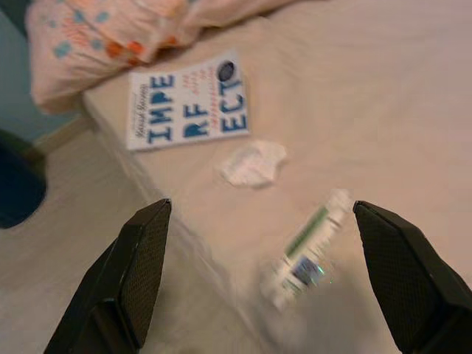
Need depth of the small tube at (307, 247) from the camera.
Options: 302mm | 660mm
302mm
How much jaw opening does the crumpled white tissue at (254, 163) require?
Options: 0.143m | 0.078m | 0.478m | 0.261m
0.078m
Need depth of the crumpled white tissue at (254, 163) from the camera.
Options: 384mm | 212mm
384mm
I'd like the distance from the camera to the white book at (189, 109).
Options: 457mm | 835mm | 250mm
457mm
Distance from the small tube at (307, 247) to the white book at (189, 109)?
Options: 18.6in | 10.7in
10.7in
